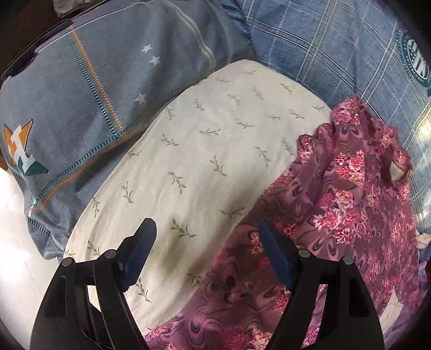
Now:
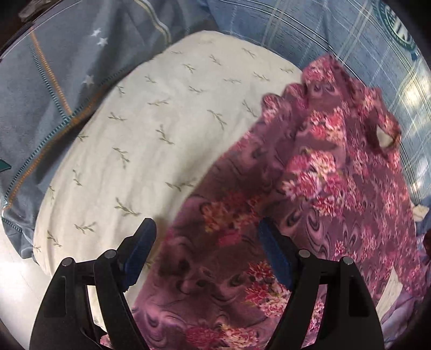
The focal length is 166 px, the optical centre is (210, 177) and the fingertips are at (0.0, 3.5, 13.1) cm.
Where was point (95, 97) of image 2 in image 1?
[145, 115]
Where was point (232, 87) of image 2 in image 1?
[273, 124]
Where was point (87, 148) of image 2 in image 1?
[139, 167]
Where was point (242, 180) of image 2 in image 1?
[283, 213]
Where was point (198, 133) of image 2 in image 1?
[247, 167]
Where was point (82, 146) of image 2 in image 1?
[132, 163]
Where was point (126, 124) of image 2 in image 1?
[178, 149]
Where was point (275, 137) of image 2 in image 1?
[309, 177]
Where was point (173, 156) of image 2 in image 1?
[226, 187]
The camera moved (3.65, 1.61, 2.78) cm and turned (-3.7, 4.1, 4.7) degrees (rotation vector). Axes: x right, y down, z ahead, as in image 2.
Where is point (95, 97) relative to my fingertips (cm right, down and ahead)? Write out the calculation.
Same point in image 1: (145, 115)
Lens distortion: too large to triangulate
Estimated depth ≈ 15.0 cm
Right of the camera ≈ -14.3 cm
Down from the camera ≈ -10.0 cm
Offset = (right, down, depth) - fingertips = (-14.3, -10.0, 15.0) - (0.0, 3.5, 13.1) = (-14.3, -13.5, 1.9) cm
If I closed now, would that point be between the fingertips? no
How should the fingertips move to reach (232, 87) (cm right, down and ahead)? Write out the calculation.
Same point in image 1: (273, 124)
Lens distortion: too large to triangulate
Estimated depth ≈ 17.0 cm
Right of the camera ≈ 2.5 cm
Down from the camera ≈ -10.4 cm
Offset = (right, down, depth) - fingertips = (2.5, -10.4, 17.0) - (0.0, 3.5, 13.1) = (2.5, -13.9, 3.9) cm
If I closed now, would that point be between the fingertips? no
